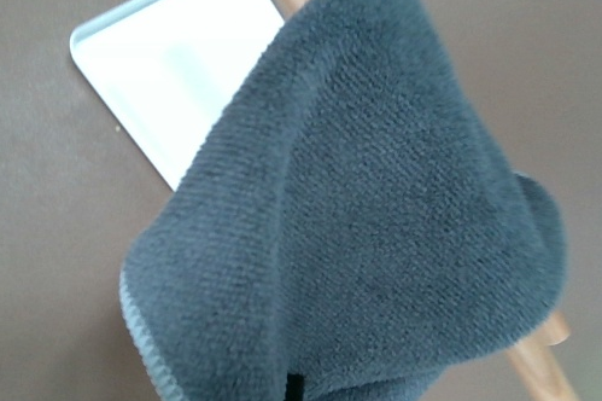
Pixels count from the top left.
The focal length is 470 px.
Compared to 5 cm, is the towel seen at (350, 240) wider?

Yes.

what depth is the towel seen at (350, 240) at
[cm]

About 13.3 cm.

